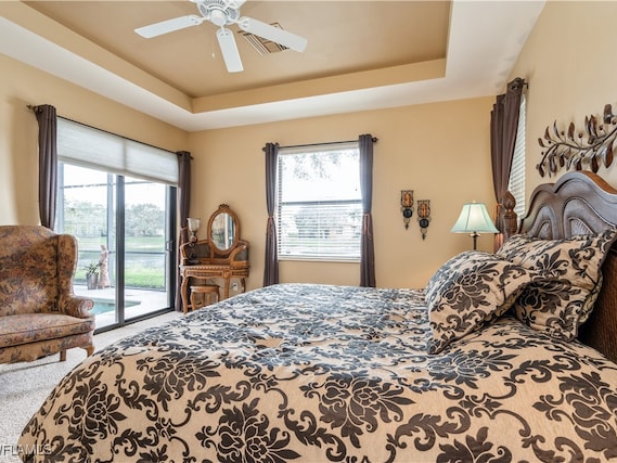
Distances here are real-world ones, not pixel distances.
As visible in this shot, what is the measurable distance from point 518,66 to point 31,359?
14.7ft

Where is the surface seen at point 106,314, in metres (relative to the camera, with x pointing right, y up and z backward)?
(-2.38, -0.99, -3.87)

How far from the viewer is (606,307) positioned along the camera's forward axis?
3.15 feet

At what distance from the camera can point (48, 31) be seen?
2642 millimetres

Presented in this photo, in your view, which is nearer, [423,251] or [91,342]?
[91,342]

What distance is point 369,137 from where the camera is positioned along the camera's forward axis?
374cm

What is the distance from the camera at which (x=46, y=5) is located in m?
2.52

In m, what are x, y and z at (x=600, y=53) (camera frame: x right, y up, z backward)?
(1.32, 0.80, -1.35)

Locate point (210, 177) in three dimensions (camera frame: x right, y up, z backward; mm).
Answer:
(-1415, 791, -4695)

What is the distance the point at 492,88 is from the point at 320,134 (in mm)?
1997

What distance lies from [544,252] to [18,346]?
3.23 m

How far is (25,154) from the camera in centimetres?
303

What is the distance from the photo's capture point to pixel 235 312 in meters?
1.71

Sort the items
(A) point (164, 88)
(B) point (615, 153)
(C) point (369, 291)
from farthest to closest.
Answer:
(A) point (164, 88), (C) point (369, 291), (B) point (615, 153)

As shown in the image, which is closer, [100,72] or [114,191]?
[100,72]

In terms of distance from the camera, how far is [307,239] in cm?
420

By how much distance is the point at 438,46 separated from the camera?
9.35 ft

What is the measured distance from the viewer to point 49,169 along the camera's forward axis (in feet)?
10.0

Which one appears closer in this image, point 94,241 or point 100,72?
point 100,72

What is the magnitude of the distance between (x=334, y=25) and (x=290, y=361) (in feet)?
8.81

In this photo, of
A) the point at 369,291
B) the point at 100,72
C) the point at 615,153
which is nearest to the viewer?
the point at 615,153

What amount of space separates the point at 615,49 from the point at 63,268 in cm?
393

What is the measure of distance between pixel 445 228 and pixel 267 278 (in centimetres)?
230
